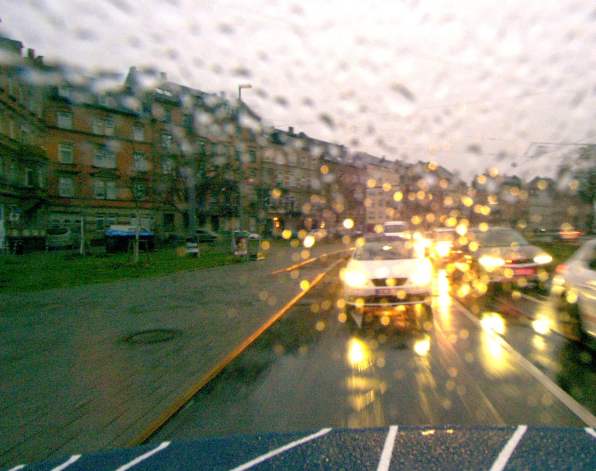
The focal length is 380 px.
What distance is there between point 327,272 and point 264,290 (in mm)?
5399

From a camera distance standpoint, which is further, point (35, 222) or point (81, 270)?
point (35, 222)

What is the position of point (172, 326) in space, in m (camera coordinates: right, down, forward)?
(-1.98, 1.55, 7.25)

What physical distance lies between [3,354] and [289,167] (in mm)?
63765

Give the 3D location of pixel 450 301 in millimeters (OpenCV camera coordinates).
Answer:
(3576, 1550, 8294)

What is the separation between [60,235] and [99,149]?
617 inches

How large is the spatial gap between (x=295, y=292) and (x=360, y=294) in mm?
4120

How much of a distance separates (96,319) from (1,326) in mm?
1265

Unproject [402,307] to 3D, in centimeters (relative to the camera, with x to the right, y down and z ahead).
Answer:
(209, 141, 721)

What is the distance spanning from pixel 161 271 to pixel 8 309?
702cm

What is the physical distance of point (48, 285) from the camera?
13.4 metres

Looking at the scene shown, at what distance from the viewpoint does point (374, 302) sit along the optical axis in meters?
6.75

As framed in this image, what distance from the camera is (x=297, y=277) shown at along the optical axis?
1433cm

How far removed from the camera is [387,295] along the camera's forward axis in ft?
22.1

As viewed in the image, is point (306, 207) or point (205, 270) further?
point (306, 207)

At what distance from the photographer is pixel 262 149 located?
64.7 m

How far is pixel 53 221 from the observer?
48.4 m

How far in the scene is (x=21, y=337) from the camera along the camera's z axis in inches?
273

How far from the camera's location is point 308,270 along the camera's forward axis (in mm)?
17410

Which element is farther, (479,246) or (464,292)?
(479,246)

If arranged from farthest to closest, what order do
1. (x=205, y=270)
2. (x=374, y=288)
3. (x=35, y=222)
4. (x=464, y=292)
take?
(x=35, y=222) → (x=205, y=270) → (x=464, y=292) → (x=374, y=288)

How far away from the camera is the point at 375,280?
6.97m

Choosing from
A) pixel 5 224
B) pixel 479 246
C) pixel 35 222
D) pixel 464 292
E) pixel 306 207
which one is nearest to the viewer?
pixel 464 292
